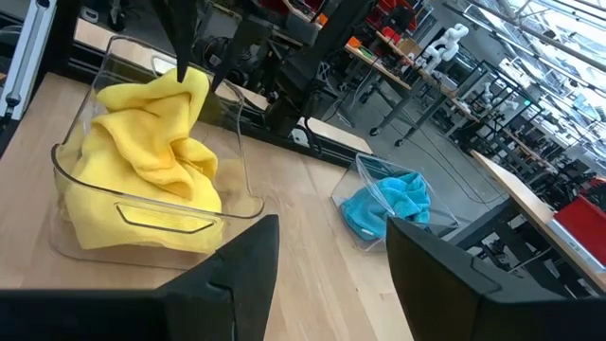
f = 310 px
- How far should the end effector advance along its axis to be level with the yellow cloth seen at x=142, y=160?
A) 9.6 cm
B) 18.6 cm
- B) 18.6 cm
- Where is the yellow cloth left-right relative to the gripper fingers, and how far?
A) 16.9 cm right
B) 16.9 cm left
- B) 16.9 cm left
